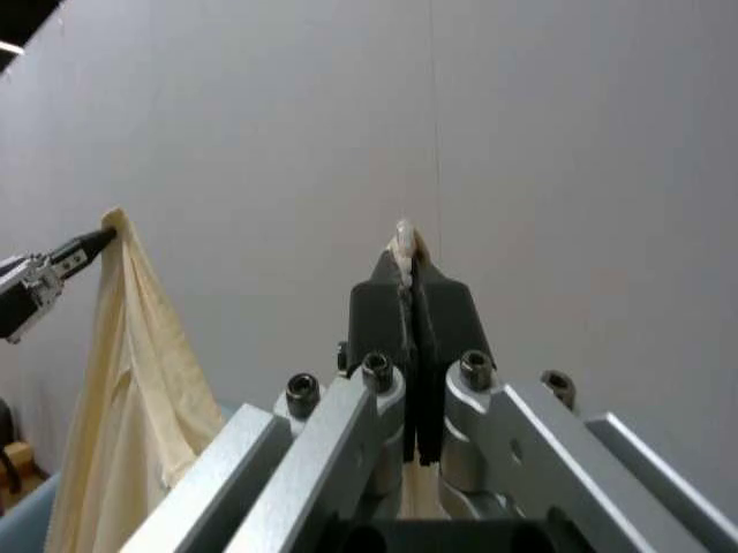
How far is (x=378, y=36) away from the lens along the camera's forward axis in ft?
2.68

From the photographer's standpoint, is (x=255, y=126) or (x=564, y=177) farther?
(x=255, y=126)

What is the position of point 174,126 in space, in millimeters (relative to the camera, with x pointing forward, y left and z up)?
(1295, 664, 398)

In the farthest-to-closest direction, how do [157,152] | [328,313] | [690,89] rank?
1. [157,152]
2. [328,313]
3. [690,89]

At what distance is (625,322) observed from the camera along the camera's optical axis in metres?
0.63

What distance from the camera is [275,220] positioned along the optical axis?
1.06m

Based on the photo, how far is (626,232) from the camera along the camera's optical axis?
609 mm

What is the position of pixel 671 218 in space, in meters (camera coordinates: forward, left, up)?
(0.573, -0.474, 0.070)

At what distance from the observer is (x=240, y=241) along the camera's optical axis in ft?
3.79

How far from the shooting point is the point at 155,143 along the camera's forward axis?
137.9 cm

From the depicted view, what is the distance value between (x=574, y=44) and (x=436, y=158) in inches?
10.88

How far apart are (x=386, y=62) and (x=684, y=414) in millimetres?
728

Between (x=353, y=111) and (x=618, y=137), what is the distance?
1.747 feet

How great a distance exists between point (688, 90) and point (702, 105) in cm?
2.4

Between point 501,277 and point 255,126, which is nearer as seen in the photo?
point 501,277

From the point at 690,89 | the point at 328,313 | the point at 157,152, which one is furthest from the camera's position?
the point at 157,152

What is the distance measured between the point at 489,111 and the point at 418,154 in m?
0.16

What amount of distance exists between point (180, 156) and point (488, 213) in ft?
3.53

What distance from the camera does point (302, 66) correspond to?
0.95 metres

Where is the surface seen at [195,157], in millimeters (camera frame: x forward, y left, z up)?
(1250, 570, 305)

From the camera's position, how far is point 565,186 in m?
0.65

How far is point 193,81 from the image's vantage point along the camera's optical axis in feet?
3.98

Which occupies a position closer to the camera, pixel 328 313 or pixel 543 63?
pixel 543 63
